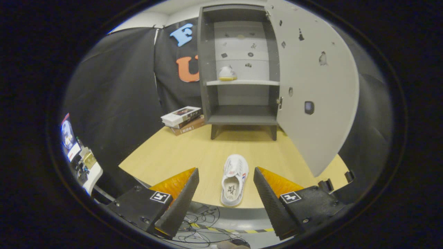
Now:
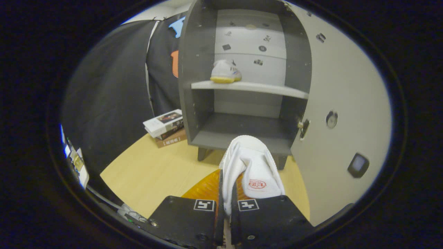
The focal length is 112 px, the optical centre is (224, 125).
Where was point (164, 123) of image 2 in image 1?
[180, 115]
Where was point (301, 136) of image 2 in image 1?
[280, 108]
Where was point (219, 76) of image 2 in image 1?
[224, 76]
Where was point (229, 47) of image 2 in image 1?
[226, 55]
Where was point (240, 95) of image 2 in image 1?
[237, 90]
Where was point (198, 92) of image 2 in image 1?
[210, 88]
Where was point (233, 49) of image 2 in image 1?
[229, 57]
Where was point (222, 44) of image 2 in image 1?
[221, 53]
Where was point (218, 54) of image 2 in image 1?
[219, 61]
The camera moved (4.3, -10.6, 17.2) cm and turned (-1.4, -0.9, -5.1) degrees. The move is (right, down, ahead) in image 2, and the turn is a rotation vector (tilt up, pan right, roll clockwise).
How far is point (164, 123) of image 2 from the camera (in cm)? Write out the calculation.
Same point in image 1: (180, 115)
Lens distortion: too large to triangulate
Estimated depth ≈ 50.5 cm
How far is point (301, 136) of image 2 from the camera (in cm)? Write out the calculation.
Same point in image 1: (280, 108)
Lens distortion: too large to triangulate
Estimated depth ≈ 25.6 cm
